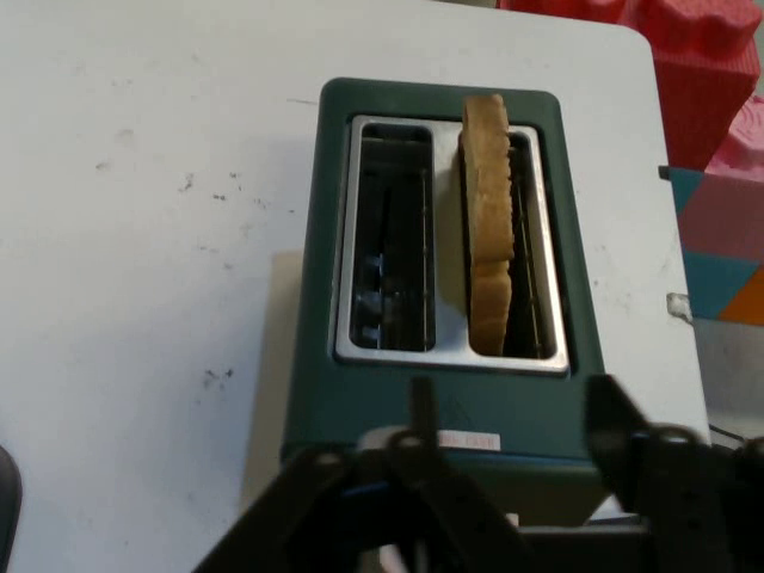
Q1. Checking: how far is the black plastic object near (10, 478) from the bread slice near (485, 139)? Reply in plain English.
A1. About 31.3 centimetres.

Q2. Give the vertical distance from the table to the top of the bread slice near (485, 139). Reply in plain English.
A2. Its top is 21.0 centimetres up.

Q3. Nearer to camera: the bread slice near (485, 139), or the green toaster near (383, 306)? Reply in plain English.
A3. The bread slice is nearer the lens.

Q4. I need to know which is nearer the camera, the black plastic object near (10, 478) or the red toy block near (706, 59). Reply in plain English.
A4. the black plastic object

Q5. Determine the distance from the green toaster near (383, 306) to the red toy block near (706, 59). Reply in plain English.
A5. Estimated: 65.3 centimetres.

